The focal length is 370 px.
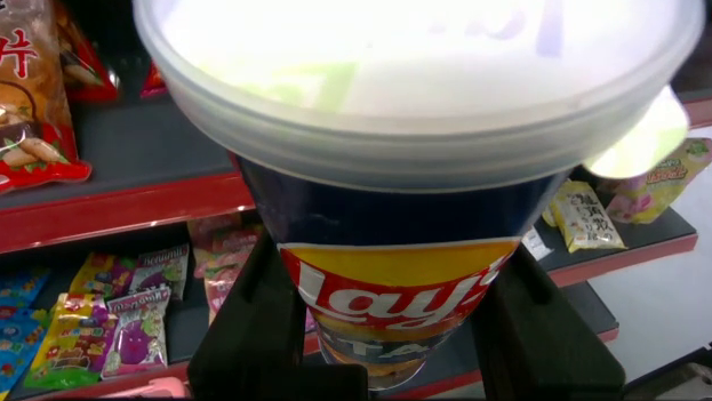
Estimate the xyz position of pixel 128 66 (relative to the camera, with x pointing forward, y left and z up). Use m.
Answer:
(0.474, 0.291, 0.171)

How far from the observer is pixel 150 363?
61.0cm

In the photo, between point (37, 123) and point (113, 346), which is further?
point (113, 346)

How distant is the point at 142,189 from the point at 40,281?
602mm

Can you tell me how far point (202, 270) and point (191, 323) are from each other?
100 millimetres

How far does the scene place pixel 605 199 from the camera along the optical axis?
0.868 metres

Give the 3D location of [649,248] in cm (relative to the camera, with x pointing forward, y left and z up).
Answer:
(82.1, -65.3, -10.7)

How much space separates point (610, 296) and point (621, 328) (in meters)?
0.118

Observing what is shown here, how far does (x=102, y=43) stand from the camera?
463mm

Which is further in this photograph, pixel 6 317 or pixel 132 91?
pixel 6 317

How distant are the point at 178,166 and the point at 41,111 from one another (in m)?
0.133

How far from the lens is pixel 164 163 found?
13.78 inches

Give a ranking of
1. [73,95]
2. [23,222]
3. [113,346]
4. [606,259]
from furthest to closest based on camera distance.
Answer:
[606,259], [113,346], [73,95], [23,222]

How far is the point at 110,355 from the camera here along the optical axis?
2.017 ft

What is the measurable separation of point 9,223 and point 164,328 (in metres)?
0.377

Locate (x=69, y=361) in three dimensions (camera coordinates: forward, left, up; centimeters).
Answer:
(60.7, 47.5, -26.7)

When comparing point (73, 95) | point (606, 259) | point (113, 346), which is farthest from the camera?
point (606, 259)

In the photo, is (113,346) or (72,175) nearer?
(72,175)

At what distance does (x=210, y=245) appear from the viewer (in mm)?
774

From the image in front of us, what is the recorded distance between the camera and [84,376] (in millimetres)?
598

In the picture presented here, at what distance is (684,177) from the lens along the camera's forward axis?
78.9cm

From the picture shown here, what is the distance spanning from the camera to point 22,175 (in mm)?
324

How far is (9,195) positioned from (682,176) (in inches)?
43.49
